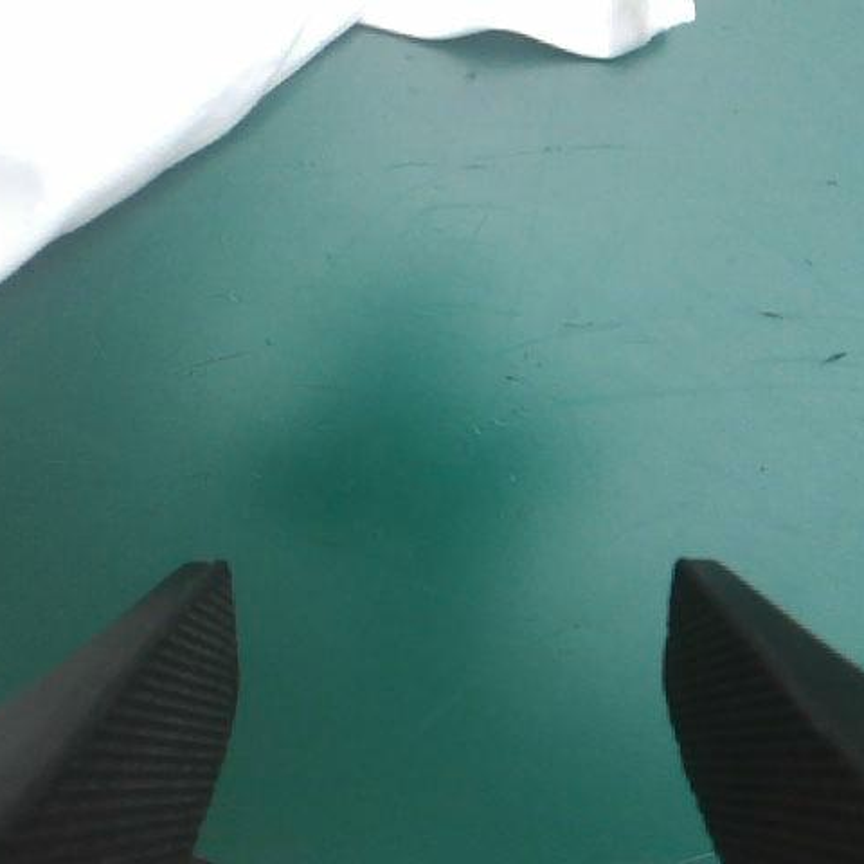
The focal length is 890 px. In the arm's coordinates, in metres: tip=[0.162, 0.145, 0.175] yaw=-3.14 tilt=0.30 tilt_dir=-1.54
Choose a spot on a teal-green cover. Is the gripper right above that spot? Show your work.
Teal-green cover: pixel (582, 360)
Going straight down, the gripper lands at: (442, 495)
Offset right in the image: about 0.033 m
Offset up in the image: about 0.035 m
Image right, in the arm's axes = (cos(yaw), sin(yaw)) = (cos(-3.14), sin(-3.14)) = (-1.000, -0.002)
Image up, in the arm's axes = (-sin(yaw), cos(yaw)) = (0.002, -1.000)
Move = offset right * image right + offset up * image up = 0.033 * (-1.000, -0.002) + 0.035 * (0.002, -1.000) = (-0.033, -0.035) m
Goal = tip + move = (0.162, 0.145) + (-0.033, -0.035) = (0.129, 0.110) m
Distance to move = sqrt((-0.033)^2 + (-0.035)^2) = 0.048 m
Lined up (within 0.02 m)? 0.048 >= 0.02, so no
